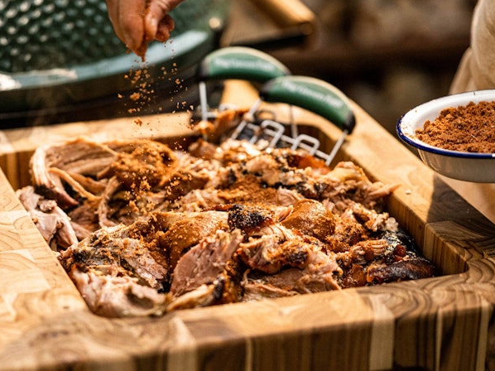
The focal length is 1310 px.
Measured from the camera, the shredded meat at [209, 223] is 1.1 meters away.
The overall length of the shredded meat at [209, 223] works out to 0.3 meters.
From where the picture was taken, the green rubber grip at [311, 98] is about 1.4 meters away.
